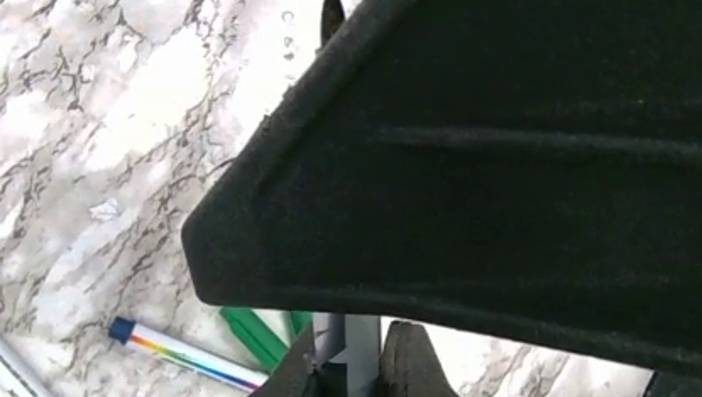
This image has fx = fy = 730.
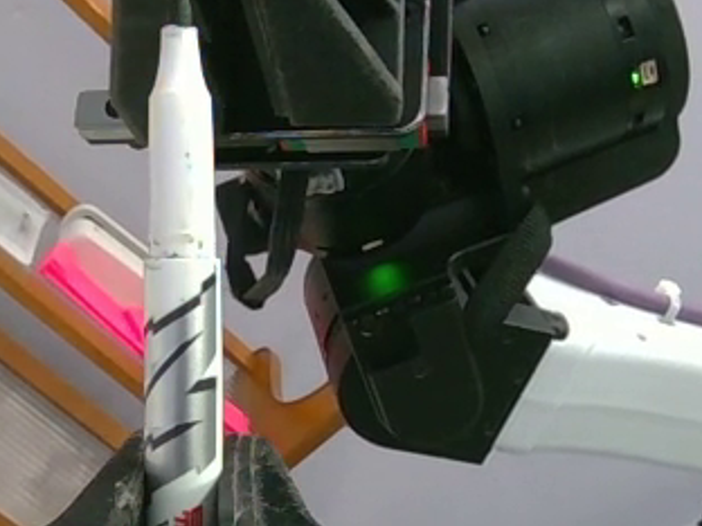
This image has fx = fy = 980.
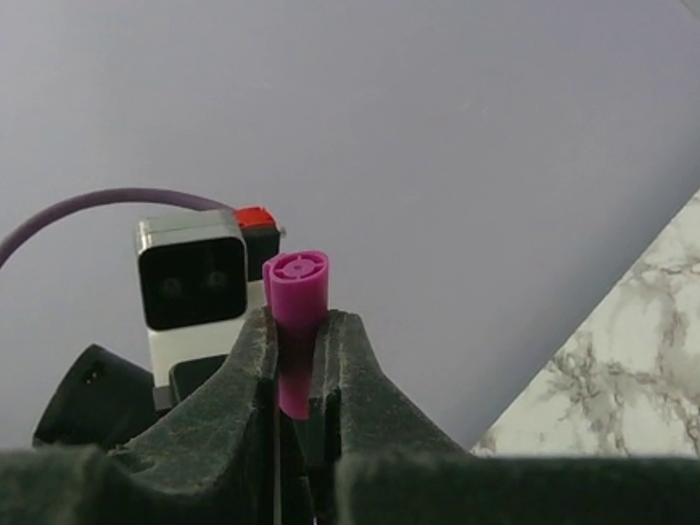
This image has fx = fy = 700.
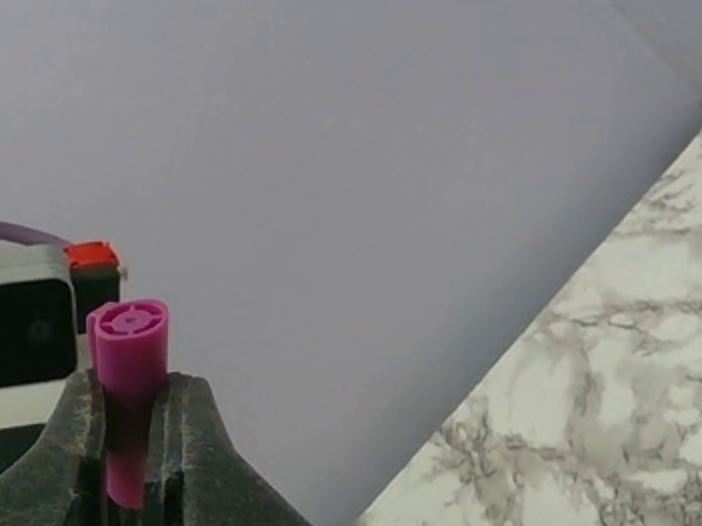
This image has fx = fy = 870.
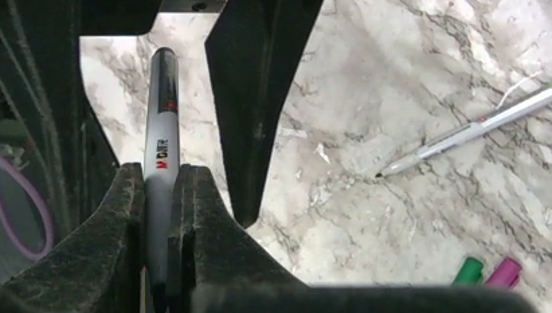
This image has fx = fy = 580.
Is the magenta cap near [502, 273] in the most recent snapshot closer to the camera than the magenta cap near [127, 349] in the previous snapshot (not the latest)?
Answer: no
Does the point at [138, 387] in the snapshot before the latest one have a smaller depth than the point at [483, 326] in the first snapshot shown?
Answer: no
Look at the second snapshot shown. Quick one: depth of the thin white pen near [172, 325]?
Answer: 12.2cm
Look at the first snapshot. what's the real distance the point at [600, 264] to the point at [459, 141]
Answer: 2.2cm
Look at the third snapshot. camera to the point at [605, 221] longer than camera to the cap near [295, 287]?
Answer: yes
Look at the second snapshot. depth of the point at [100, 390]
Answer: 74.1cm
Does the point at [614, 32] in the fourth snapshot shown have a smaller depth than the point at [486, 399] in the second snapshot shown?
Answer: no
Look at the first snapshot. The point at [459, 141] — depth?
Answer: 8.0cm
